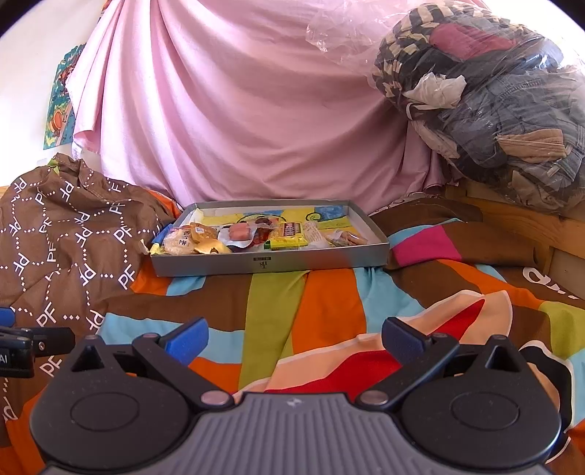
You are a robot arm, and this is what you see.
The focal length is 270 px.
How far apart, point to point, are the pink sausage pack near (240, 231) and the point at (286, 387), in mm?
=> 247
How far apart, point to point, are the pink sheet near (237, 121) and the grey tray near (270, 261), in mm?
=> 374
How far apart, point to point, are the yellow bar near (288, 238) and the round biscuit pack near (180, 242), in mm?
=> 165
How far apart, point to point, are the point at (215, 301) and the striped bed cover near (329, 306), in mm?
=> 141
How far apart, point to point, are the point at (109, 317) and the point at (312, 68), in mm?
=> 644
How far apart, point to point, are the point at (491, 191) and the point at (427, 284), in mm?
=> 358
